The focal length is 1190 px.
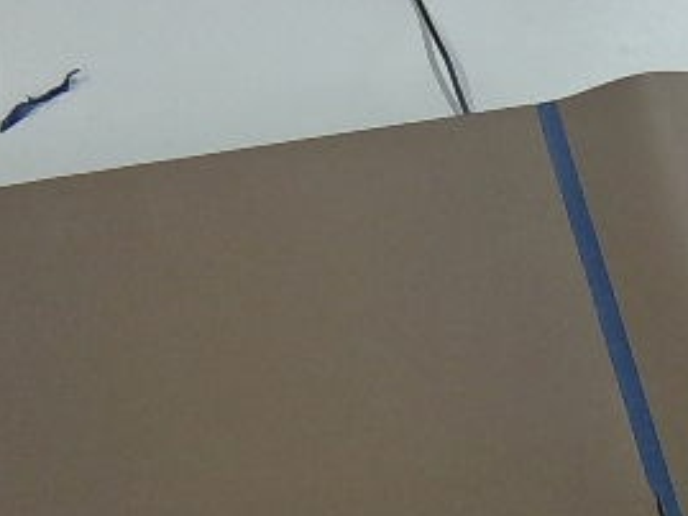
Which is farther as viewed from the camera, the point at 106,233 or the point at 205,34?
the point at 205,34

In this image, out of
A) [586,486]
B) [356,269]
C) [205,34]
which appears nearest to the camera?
[586,486]

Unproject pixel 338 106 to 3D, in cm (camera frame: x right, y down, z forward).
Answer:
(-0.2, -8.6, 69.6)

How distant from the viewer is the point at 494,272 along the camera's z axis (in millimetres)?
534

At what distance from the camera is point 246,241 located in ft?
1.782

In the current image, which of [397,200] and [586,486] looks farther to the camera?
[397,200]

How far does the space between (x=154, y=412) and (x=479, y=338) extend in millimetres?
142

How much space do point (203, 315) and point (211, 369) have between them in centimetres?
2.5

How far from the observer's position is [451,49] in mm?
713

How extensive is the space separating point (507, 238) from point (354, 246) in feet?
0.229

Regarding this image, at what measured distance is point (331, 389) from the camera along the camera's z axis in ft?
1.677

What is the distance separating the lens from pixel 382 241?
1.777 ft

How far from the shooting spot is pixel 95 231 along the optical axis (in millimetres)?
546

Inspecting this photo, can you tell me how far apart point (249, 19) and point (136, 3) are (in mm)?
65

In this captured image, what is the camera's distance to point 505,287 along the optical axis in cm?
53.0

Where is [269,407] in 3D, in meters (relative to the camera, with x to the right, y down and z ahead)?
(-0.031, 0.064, 0.508)

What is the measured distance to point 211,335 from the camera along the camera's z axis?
523mm

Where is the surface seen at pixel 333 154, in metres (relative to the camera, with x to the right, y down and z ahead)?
(-0.004, -0.048, 0.561)

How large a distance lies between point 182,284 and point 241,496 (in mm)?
100

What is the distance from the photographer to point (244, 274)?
1.757 ft

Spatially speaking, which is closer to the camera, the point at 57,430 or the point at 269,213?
the point at 57,430

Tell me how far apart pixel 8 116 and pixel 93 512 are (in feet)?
0.933

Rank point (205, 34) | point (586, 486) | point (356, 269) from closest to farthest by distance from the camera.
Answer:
1. point (586, 486)
2. point (356, 269)
3. point (205, 34)
